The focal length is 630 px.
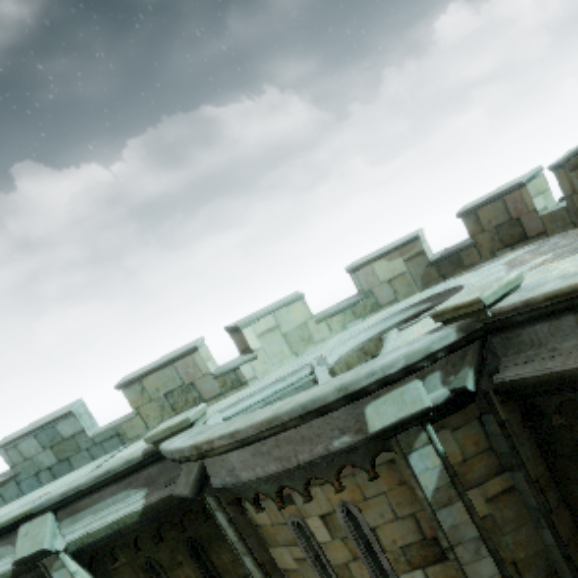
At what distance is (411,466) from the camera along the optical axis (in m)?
8.02

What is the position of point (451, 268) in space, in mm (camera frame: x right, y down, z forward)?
(4397, -529, 16668)

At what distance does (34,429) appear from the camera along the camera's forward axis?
16.8m

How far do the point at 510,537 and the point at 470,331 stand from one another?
3.11 meters

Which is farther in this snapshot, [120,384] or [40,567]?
[120,384]

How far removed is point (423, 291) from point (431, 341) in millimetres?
9096

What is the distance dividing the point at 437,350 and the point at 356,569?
3726 millimetres

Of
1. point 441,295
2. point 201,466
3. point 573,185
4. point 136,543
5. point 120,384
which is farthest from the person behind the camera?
point 120,384

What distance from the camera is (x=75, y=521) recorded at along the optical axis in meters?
12.8

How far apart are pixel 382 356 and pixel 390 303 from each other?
8975mm

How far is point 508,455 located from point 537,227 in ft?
25.8

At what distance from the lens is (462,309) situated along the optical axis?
25.6 ft

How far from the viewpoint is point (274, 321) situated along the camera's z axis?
658 inches

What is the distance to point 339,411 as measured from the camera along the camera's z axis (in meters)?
8.29

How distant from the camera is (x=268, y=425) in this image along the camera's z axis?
8.60 meters

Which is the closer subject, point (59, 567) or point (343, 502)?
point (343, 502)

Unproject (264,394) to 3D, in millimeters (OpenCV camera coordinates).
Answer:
(-439, 2192, 12992)

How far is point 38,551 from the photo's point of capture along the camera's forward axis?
12148 mm

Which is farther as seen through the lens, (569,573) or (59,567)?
(59,567)

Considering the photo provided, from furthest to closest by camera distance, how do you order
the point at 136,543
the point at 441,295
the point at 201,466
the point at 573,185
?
the point at 441,295 > the point at 136,543 > the point at 573,185 > the point at 201,466

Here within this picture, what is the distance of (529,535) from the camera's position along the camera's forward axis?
8133 mm

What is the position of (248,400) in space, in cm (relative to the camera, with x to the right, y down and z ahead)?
(-75, 231, 1300)

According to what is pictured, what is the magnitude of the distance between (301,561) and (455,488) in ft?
10.3
